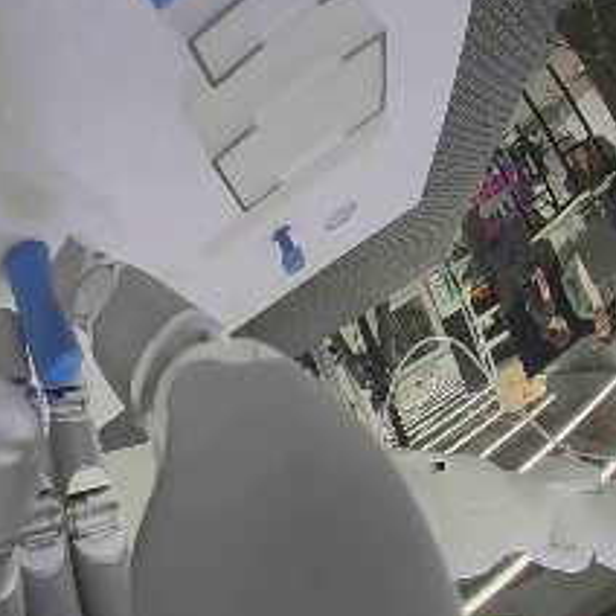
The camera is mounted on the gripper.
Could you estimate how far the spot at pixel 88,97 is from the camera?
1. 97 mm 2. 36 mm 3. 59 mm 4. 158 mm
1
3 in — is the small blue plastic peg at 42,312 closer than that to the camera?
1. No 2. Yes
1
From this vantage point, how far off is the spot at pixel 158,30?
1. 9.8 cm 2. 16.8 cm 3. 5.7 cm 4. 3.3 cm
1
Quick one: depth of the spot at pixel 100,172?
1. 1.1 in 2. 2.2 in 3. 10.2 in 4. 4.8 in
4
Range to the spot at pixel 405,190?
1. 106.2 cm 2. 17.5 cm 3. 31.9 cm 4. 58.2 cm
3
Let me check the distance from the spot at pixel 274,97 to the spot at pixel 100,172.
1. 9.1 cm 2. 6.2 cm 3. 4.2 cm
2
